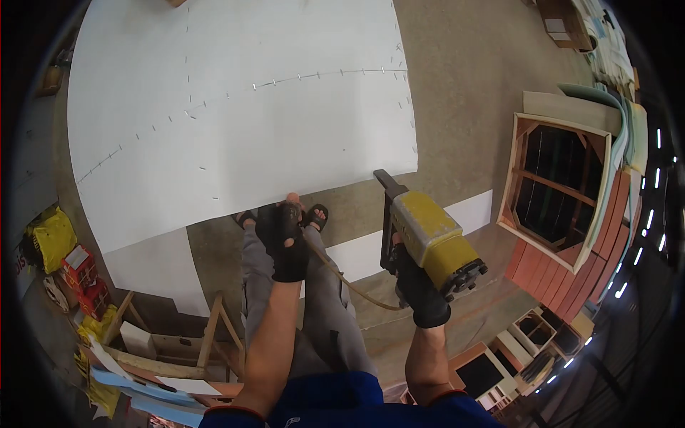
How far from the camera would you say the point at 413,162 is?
327mm

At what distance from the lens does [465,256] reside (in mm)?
175

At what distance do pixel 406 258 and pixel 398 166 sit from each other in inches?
5.91

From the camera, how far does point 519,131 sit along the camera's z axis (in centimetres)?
140.6

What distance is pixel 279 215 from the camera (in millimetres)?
296

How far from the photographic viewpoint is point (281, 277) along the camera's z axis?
1.045 ft

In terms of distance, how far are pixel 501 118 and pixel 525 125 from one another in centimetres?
35.9

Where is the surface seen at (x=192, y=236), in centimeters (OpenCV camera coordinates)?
(-96.3, 12.3, 111.3)

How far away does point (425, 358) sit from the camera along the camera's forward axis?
0.906ft

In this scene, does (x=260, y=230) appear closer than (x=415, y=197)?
No

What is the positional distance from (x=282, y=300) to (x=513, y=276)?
10.145ft

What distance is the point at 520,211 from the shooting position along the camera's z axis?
1633 millimetres

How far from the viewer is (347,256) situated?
1166mm

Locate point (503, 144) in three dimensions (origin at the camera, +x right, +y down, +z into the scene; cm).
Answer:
(134.9, -62.8, 147.8)

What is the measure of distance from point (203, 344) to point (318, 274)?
0.817 meters

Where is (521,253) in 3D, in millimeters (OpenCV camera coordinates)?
(2081, 436, 1997)

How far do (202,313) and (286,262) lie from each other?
1583 millimetres

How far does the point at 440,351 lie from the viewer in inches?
10.50

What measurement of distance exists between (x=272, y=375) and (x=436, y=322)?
272mm
